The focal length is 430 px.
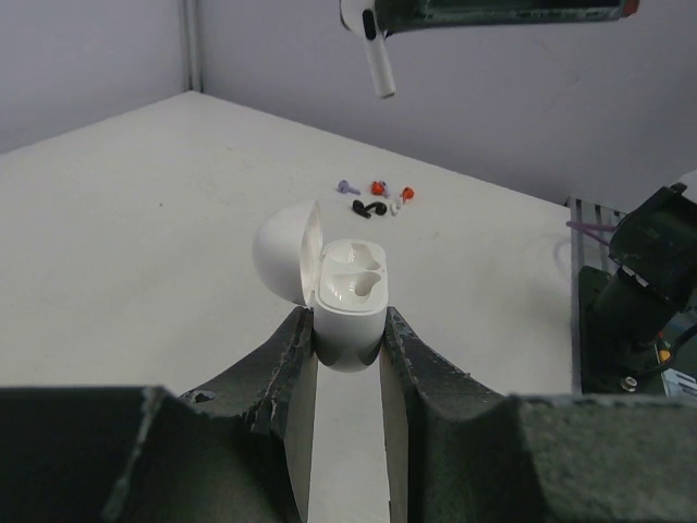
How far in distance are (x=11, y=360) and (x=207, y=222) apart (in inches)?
8.88

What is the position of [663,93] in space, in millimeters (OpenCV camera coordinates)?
(428, -235, 574)

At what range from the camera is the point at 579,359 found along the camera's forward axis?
40.2 centimetres

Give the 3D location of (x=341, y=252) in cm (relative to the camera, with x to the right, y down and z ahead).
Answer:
(-0.2, -0.4, 13.4)

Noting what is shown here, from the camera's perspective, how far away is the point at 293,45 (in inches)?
28.58

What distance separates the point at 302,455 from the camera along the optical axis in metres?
0.103

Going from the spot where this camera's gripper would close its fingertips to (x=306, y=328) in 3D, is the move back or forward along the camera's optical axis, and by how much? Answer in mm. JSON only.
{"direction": "back", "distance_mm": 29}

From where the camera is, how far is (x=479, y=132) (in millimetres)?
688

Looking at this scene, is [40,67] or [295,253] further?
[40,67]

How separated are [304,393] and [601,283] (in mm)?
492

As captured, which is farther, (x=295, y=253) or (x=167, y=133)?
(x=167, y=133)

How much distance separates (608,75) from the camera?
586mm

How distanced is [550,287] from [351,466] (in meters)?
0.319

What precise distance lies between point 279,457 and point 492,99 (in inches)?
27.24

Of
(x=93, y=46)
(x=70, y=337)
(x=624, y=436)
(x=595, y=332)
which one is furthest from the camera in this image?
(x=93, y=46)

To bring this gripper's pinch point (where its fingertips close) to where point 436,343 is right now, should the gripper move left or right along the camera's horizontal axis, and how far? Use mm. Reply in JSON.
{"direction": "right", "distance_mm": 80}

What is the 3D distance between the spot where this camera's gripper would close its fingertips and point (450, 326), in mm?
281

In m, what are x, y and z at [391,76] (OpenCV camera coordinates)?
(0.013, -0.057, 0.128)

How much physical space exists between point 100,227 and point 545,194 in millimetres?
644

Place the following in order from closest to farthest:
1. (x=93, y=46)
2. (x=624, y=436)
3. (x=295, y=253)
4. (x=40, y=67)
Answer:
(x=624, y=436) → (x=295, y=253) → (x=40, y=67) → (x=93, y=46)

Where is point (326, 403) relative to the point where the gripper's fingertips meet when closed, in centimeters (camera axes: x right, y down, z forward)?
(-1.7, 8.7, 17.6)

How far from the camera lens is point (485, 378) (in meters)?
0.367

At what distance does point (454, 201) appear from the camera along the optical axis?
0.610 meters

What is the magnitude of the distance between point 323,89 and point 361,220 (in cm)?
33.7

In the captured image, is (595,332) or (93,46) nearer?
(595,332)

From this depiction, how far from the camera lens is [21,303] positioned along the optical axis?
1.167 feet

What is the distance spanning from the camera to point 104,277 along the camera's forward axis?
0.393 metres
